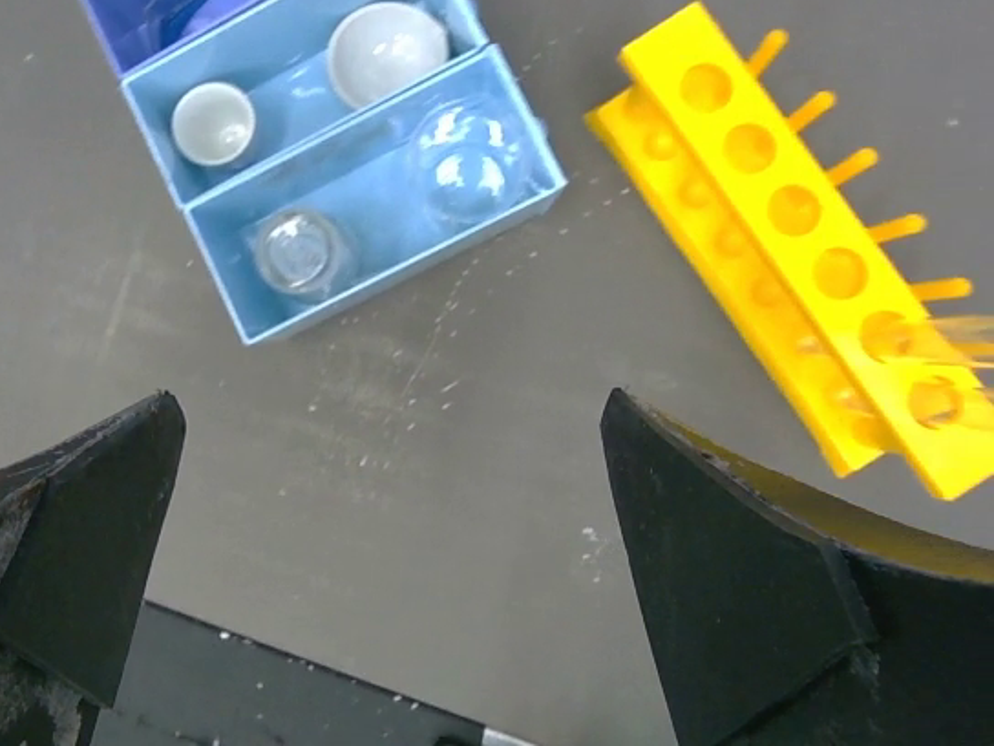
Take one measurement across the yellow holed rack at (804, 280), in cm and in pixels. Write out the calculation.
Actual size ≈ 22.7 cm
Edges: (654, 28), (977, 483)
Size in the image = √((977 − 654)² + (483 − 28)²) = 558 px
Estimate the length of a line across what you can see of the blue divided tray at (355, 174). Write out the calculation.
Actual size ≈ 16.7 cm
Edges: (216, 279), (534, 119)
Size in the image = √((534 − 216)² + (279 − 119)²) = 356 px
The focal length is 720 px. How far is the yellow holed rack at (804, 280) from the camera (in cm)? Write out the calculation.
Depth = focal length × actual size ÷ size in the image = 720 × 22.7 ÷ 558 = 29.3 cm
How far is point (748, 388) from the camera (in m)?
0.382
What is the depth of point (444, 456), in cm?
39.6
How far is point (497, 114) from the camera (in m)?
0.349
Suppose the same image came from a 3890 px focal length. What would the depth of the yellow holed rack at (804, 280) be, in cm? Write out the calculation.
Depth = focal length × actual size ÷ size in the image = 3890 × 22.7 ÷ 558 = 158.2 cm
